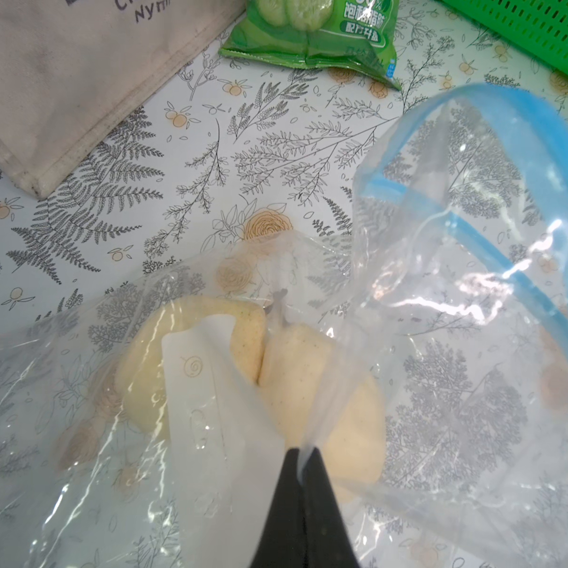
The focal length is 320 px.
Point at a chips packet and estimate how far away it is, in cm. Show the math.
Position in the image: (304, 34)
Edge pixels: (224, 44), (393, 44)
Size in the image = 393 - 224 = 169 px
Actual size ≈ 14.8 cm
Distance = focal length · actual size / size in the image = 320 · 14.8 / 169 = 28.0 cm
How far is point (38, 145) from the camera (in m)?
0.236
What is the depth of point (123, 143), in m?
0.272
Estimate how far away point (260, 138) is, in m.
0.280
